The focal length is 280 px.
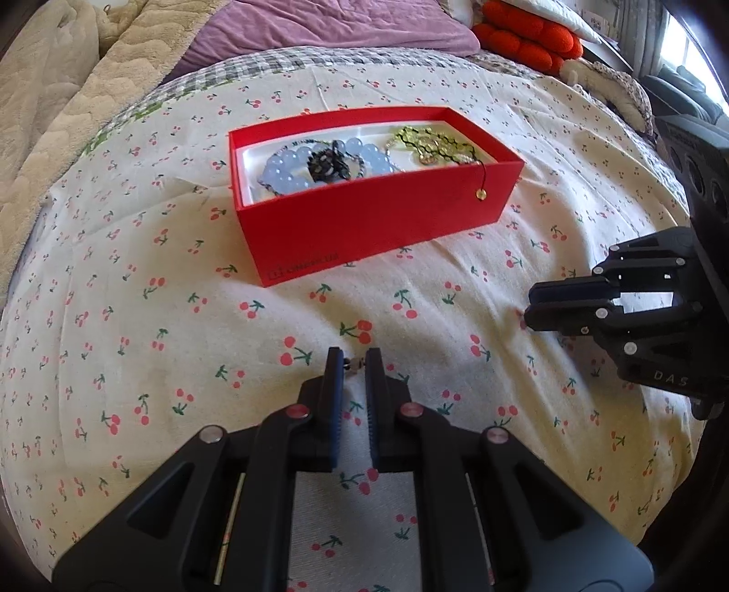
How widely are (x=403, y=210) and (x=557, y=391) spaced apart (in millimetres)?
137

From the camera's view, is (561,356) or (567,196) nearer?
(561,356)

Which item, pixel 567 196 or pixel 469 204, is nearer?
pixel 469 204

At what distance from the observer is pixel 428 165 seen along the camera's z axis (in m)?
0.17

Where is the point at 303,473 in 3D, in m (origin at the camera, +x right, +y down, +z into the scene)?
(-0.021, 0.080, 0.099)

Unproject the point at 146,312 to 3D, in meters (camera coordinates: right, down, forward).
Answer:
(-0.123, 0.015, 0.134)

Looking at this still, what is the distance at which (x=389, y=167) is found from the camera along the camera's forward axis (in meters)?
0.16

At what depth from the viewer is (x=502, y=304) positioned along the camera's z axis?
15.1cm

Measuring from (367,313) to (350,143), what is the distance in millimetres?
107

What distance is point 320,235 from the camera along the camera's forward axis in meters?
0.14

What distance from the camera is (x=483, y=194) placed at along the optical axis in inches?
5.77

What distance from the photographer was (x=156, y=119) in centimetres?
23.2

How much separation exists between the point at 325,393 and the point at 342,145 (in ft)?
0.48

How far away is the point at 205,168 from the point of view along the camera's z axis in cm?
19.8

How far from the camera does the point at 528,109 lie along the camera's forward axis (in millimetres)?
301

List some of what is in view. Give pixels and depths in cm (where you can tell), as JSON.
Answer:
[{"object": "blue bead bracelet", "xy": [291, 170]}, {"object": "red box", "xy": [364, 213], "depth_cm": 13.7}, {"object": "black ornament", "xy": [326, 164], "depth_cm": 14.4}, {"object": "beige quilt", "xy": [54, 114]}, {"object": "green bead bracelet", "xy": [433, 141]}, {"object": "orange cushion", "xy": [523, 41]}]

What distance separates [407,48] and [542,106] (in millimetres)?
300

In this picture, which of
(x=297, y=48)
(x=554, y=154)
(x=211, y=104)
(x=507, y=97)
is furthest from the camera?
(x=297, y=48)
